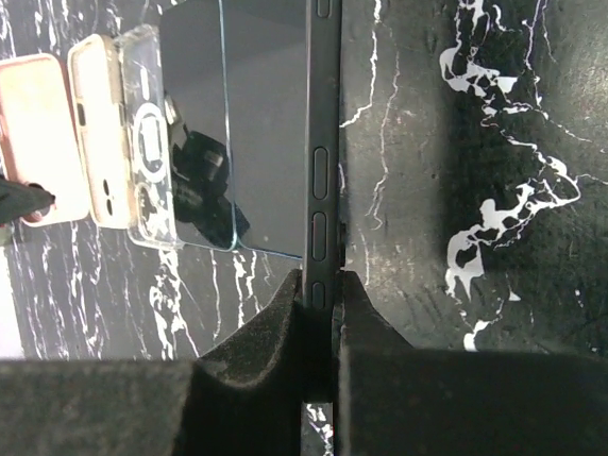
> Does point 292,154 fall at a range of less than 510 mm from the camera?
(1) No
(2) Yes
(2)
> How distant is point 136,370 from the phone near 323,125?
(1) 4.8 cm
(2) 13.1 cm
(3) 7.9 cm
(3)
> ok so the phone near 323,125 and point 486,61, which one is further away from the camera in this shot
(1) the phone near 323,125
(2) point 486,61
(2)
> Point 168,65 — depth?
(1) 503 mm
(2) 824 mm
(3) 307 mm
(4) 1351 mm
(3)
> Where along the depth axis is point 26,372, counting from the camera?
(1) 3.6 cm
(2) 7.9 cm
(1)
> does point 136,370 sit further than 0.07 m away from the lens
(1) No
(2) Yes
(1)
